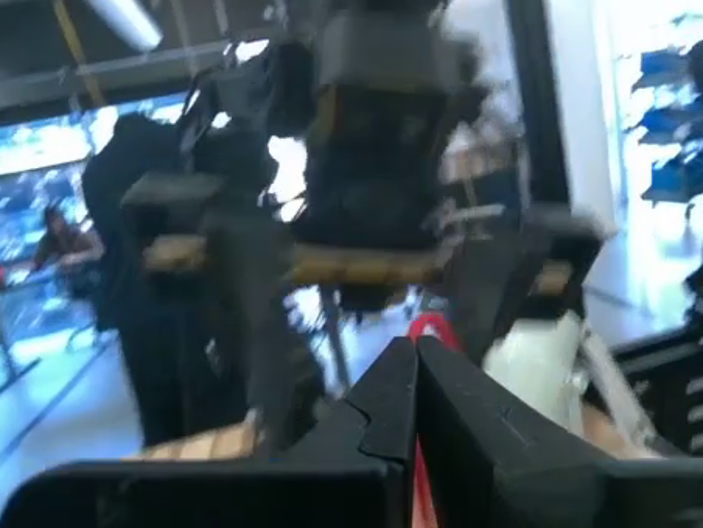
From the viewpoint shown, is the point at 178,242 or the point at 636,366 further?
the point at 636,366

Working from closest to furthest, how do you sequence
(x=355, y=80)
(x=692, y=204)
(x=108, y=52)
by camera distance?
(x=355, y=80) < (x=692, y=204) < (x=108, y=52)

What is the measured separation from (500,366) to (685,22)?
444.4 cm

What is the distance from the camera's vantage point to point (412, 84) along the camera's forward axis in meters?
0.169

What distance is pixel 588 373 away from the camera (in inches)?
21.88

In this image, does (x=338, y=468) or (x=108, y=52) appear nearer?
(x=338, y=468)

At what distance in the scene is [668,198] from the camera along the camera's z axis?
3749mm

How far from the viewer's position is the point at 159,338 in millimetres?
1174

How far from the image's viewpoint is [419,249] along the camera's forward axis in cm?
20.5

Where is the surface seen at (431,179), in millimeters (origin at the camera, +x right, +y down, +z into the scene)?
(32, -33, 200)

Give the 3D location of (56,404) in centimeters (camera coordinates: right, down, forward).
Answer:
(-195.1, 92.9, 338.4)

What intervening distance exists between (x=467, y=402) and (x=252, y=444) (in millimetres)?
687

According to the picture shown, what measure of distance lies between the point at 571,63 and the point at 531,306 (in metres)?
4.072

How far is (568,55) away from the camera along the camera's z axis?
3657 millimetres

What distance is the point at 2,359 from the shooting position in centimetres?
403.4

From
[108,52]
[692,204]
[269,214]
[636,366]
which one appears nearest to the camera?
[269,214]

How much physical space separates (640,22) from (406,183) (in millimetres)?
4540

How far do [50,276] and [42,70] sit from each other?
1.598 m

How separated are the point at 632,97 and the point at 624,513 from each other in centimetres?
450.4

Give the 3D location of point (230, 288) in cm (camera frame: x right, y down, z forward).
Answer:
(-4.4, 0.9, 18.6)

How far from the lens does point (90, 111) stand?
4.060 metres

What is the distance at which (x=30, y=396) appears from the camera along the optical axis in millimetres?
3629

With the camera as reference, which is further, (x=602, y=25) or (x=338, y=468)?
(x=602, y=25)
